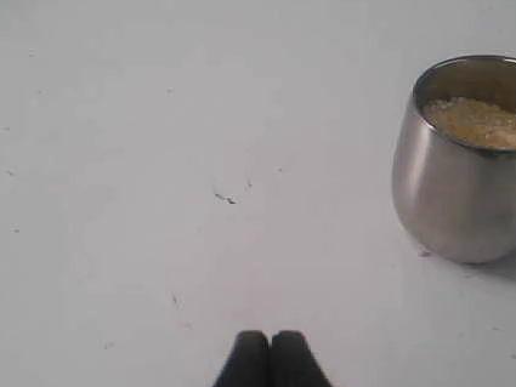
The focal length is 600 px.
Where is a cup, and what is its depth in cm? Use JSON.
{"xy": [485, 159], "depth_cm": 22.2}
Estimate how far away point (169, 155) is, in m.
0.344
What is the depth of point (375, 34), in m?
0.422
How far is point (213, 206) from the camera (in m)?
0.314
